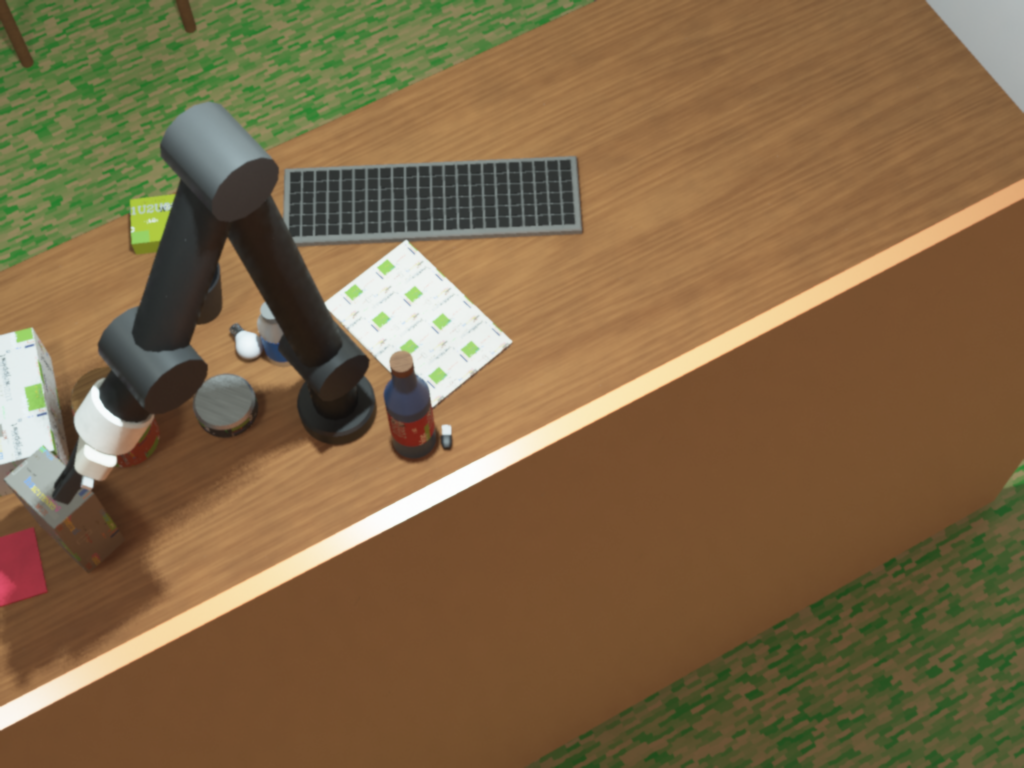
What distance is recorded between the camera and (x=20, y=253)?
3333 millimetres

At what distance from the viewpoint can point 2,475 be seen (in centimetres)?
202.8

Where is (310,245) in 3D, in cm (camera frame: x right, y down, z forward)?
(-29.3, -20.1, 224.4)

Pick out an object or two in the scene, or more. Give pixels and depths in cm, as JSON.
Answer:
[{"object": "book", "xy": [418, 321], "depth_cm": 217.8}, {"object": "bulb", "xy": [246, 342], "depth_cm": 213.7}]

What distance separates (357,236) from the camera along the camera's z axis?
88.08 inches

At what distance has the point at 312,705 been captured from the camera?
6.188ft

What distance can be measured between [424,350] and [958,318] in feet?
2.354

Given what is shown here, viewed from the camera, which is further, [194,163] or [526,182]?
[526,182]

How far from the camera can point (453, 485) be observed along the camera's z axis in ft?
5.124

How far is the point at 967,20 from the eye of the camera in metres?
2.357

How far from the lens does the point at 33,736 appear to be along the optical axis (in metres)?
1.513

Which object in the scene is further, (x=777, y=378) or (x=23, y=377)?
(x=23, y=377)

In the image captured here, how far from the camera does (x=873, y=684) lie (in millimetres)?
2890

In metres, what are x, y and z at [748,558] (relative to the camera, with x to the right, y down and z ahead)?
(0.369, 0.272, 2.408)

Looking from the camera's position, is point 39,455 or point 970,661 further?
point 970,661

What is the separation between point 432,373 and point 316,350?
281 millimetres

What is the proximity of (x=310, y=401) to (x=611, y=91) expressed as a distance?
68.8 cm

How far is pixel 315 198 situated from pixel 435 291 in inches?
9.36
